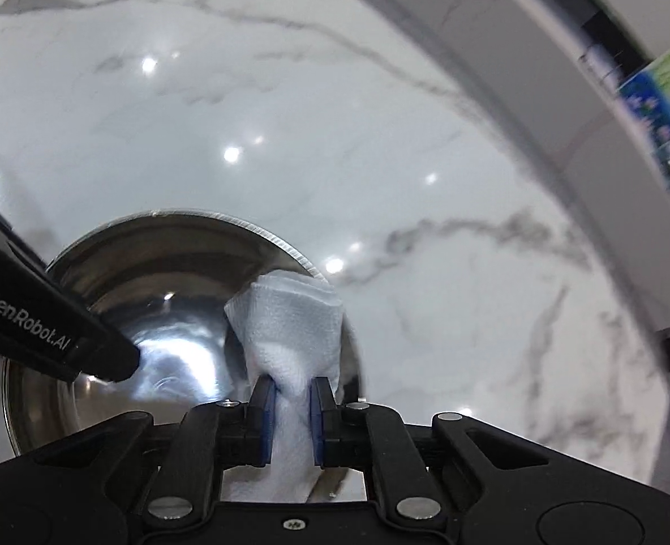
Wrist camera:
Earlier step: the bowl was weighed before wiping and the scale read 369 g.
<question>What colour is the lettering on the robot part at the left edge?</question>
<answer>The lettering is white.</answer>
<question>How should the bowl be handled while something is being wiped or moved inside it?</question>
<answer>Steady it gently by the rim so that it doesn't slide or tip over.</answer>
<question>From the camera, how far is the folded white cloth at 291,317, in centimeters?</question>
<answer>14.4</answer>
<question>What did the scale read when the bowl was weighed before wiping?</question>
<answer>The scale read 369 g.</answer>
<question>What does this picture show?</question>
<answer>A black gripper holds a folded white cloth over a shiny metal bowl on a marble-patterned surface, with another black robot part at the left.</answer>
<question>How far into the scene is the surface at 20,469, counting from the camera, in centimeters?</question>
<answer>5.2</answer>
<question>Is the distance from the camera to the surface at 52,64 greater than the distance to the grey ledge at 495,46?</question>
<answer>No</answer>
